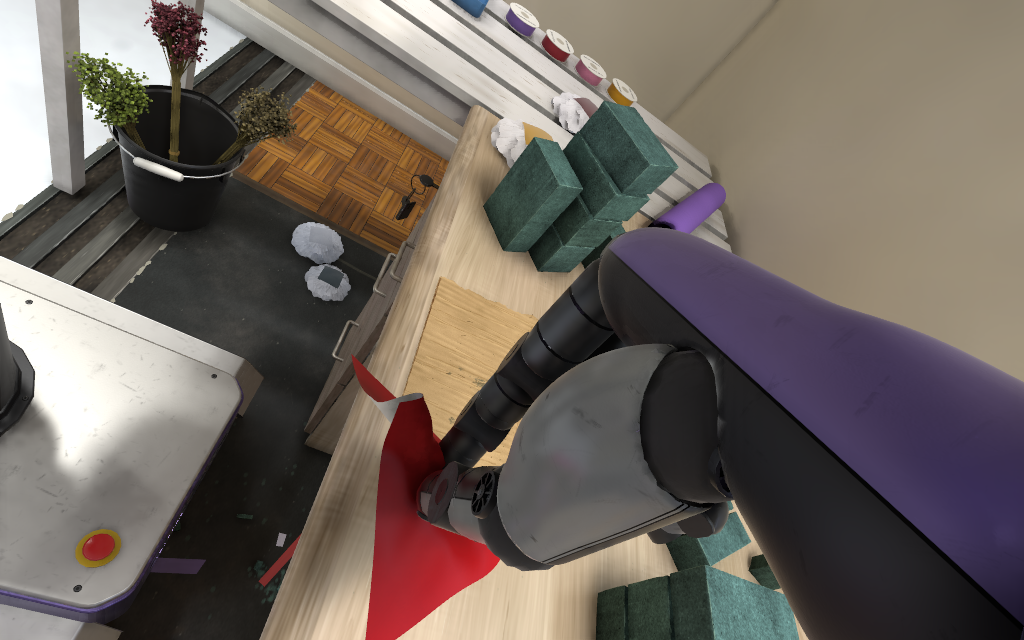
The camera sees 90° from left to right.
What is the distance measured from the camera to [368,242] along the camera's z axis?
1.591m

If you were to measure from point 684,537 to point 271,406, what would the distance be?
0.959m

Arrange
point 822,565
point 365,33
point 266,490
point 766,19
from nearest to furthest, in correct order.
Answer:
point 822,565 < point 365,33 < point 266,490 < point 766,19

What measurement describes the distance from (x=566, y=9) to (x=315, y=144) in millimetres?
925

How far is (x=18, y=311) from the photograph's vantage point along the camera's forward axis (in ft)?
2.497

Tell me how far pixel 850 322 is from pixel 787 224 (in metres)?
1.111

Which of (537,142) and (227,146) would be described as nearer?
(537,142)

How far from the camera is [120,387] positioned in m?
0.782

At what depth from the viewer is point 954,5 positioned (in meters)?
0.955

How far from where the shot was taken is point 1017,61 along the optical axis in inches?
31.44

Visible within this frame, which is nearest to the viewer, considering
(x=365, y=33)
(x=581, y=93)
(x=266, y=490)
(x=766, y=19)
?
(x=365, y=33)

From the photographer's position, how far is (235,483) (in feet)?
3.426

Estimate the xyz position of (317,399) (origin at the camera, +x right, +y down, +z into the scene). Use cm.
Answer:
(-47.2, 19.3, 123.3)

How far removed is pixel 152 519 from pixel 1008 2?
1.583 m

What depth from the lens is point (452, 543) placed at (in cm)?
30.5

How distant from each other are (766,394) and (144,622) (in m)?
1.130

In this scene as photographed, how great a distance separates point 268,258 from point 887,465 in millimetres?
1484

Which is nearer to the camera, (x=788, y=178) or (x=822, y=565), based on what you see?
(x=822, y=565)

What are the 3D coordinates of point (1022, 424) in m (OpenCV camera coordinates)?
(0.077, 0.016, 0.077)

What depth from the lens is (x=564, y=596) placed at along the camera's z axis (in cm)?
47.3

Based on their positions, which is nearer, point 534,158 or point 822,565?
point 822,565

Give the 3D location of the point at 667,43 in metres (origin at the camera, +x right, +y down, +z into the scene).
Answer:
(0.506, -0.900, 1.655)

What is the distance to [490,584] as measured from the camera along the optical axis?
0.441 meters
